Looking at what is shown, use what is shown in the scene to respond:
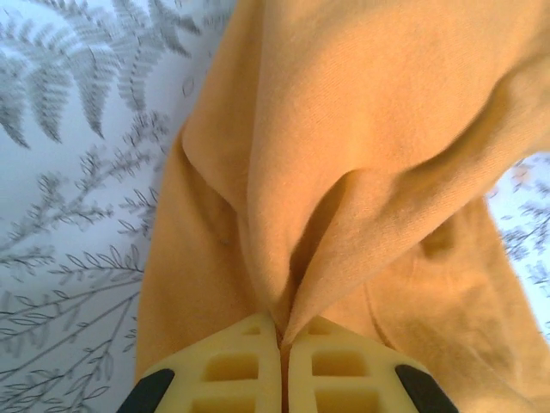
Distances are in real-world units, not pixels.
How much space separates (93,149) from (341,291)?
0.129 m

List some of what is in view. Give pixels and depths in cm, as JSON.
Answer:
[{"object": "crumpled amber-orange fabric t-shirt", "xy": [369, 129], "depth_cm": 10.0}]

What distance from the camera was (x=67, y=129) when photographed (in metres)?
0.153

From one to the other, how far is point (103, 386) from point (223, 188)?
0.083m

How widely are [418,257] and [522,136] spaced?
0.069m

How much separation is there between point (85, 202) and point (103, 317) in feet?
0.161

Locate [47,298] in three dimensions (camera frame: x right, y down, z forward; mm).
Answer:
(-86, 34, 124)

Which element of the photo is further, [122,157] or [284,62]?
[122,157]

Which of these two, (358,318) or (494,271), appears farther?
(494,271)

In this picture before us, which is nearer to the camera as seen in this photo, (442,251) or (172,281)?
(172,281)

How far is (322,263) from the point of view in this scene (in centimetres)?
9.0

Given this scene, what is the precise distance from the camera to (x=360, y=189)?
10.0cm

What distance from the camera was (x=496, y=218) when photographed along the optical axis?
0.178 meters

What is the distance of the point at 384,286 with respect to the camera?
145 millimetres

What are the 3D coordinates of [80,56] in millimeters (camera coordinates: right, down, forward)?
(-102, -77, 170)

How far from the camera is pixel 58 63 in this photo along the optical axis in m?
0.166

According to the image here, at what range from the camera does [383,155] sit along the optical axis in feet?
0.340

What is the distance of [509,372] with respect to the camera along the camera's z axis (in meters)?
0.138
